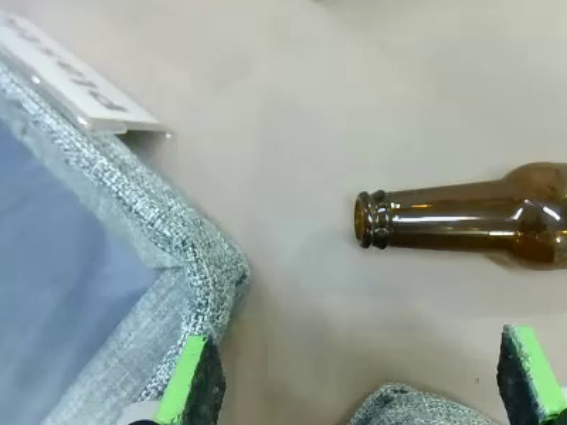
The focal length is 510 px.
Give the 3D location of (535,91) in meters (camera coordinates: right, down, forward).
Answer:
(0.146, -0.072, 0.271)

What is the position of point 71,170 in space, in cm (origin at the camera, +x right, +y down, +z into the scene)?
(-10.0, -1.9, 22.9)

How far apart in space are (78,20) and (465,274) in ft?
0.84

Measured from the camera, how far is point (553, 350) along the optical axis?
254 millimetres

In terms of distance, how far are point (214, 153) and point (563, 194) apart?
17.2cm

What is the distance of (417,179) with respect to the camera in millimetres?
262

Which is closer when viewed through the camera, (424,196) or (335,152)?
(424,196)

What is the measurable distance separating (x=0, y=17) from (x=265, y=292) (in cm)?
19.6

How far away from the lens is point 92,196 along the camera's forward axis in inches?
9.08

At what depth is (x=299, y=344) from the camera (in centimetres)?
25.1

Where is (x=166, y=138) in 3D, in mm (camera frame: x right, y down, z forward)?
(-61, -38, 261)

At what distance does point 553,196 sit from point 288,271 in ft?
0.44

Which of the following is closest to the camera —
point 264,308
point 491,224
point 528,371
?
point 528,371

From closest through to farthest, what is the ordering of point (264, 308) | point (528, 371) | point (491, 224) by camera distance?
point (528, 371) → point (491, 224) → point (264, 308)

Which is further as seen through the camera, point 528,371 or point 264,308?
point 264,308

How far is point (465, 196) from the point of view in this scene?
223 mm

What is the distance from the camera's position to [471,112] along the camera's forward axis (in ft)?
0.88

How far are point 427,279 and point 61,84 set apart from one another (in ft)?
0.65

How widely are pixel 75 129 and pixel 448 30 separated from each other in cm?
21.2

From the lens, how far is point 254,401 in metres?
0.25

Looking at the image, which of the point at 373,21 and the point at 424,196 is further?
the point at 373,21

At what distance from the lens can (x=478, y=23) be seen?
0.27 m

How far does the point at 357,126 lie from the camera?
10.41 inches
